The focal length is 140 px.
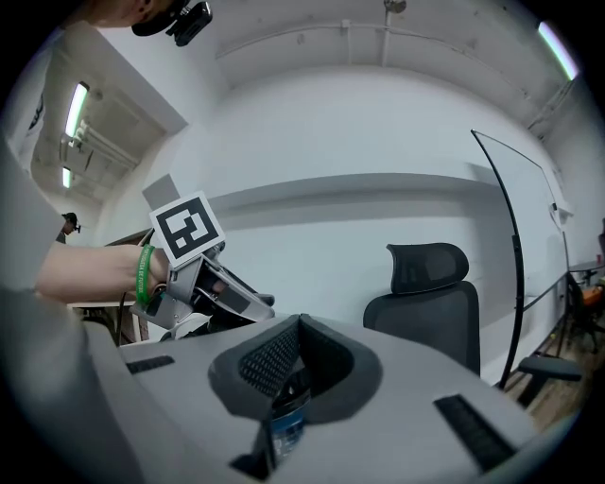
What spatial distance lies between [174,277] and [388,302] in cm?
44.3

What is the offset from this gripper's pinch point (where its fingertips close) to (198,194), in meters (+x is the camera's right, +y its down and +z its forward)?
(-0.106, -0.108, 0.024)

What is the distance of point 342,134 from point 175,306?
33.54 inches

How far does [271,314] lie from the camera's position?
174 millimetres

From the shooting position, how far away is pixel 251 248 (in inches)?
29.27

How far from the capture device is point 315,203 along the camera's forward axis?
0.72 m

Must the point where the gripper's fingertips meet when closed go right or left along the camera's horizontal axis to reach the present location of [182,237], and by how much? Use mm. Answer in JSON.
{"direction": "left", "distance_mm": 111}

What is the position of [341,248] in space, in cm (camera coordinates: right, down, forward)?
(18.7, 1.6, 65.4)

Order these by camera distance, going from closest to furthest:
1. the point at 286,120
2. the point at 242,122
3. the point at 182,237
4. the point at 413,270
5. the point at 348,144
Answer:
the point at 182,237 < the point at 413,270 < the point at 348,144 < the point at 286,120 < the point at 242,122

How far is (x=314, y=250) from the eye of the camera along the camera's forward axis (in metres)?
0.68

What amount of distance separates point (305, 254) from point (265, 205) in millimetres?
362

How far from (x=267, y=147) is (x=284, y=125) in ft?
0.63

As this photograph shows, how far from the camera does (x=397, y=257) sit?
348 mm

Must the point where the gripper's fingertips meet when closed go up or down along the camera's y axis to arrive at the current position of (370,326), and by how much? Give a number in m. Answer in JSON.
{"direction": "down", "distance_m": 0.147}

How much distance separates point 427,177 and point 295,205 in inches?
26.36

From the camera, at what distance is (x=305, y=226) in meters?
0.71

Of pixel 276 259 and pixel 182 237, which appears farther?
pixel 276 259

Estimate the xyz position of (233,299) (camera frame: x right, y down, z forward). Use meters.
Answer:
(-0.078, 0.062, 0.148)

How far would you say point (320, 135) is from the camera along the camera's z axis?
61.3 centimetres

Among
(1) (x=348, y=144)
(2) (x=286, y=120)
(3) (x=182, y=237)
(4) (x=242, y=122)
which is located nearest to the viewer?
(3) (x=182, y=237)

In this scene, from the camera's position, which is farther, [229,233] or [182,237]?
[229,233]

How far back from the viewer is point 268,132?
2.233 ft

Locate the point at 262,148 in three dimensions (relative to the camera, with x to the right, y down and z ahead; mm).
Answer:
(-211, -513, 663)

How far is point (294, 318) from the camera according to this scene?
0.10 meters

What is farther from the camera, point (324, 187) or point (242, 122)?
point (242, 122)

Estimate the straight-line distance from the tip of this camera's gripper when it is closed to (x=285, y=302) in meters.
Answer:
0.60

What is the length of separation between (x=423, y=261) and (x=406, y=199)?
441mm
